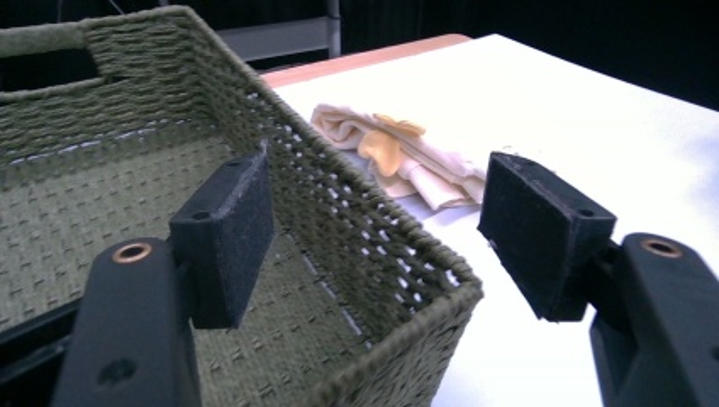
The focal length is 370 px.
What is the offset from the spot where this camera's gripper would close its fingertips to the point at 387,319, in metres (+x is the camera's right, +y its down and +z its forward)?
(0.009, 0.064, 0.081)

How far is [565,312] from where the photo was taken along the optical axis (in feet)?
0.264

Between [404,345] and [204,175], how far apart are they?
28.7 centimetres

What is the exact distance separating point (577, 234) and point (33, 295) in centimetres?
31.2

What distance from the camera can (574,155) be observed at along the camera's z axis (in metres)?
0.395

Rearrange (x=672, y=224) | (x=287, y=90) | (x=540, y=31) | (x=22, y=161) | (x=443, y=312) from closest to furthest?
(x=443, y=312)
(x=672, y=224)
(x=22, y=161)
(x=287, y=90)
(x=540, y=31)

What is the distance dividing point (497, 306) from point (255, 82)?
0.712ft

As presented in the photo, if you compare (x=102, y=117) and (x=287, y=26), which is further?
(x=287, y=26)

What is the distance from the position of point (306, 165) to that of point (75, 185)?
0.821 ft

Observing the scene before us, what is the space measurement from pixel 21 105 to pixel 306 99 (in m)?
0.278

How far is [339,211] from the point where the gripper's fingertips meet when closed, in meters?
0.083

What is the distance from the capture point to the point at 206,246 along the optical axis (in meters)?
0.073

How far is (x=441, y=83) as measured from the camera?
52.4 cm

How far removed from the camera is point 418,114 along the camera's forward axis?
45.2 cm

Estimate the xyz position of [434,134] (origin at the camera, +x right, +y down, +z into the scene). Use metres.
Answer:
(0.061, -0.056, 0.301)

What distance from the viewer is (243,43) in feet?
5.522

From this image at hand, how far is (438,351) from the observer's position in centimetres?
13.5

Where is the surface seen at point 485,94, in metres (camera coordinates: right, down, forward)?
(0.172, -0.150, 0.502)

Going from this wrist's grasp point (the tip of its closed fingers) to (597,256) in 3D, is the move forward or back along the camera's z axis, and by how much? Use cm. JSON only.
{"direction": "back", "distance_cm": 3.2}

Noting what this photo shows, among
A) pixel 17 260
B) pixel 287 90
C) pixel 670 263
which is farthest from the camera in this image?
pixel 287 90

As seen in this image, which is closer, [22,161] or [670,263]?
[670,263]

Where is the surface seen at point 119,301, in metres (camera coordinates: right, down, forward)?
(-0.039, 0.016, 0.059)

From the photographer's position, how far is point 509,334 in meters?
0.233

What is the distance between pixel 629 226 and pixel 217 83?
376 millimetres

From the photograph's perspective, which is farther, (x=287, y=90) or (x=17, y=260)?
(x=287, y=90)

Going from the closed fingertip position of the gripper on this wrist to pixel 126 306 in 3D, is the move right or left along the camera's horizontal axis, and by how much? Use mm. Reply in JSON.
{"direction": "left", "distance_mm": 42}

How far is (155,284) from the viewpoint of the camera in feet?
0.206
